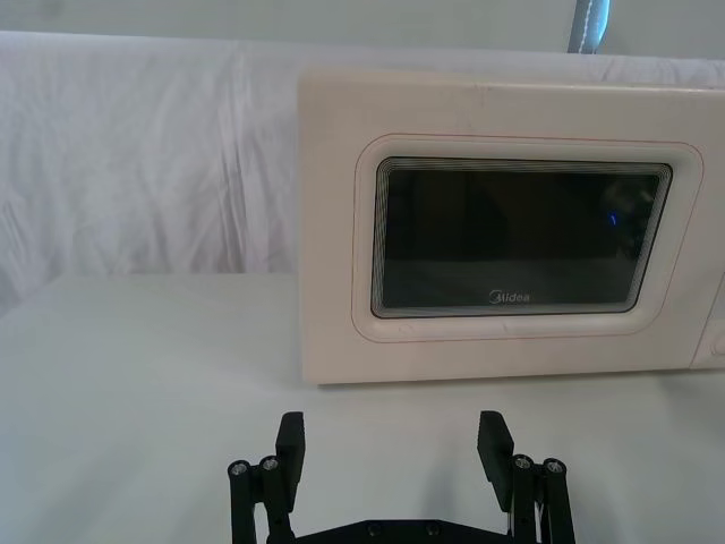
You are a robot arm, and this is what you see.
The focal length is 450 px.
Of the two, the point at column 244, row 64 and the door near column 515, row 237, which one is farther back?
the point at column 244, row 64
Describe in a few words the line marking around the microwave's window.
Thin red rounded outline
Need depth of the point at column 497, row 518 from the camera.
27.3 centimeters
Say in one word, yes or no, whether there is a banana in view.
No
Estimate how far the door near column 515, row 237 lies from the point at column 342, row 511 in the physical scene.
22.8 centimeters
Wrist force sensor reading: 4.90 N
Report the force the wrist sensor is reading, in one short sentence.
The wrist force sensor reads 4.90 N.
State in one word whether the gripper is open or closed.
Open
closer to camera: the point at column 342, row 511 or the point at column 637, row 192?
the point at column 342, row 511
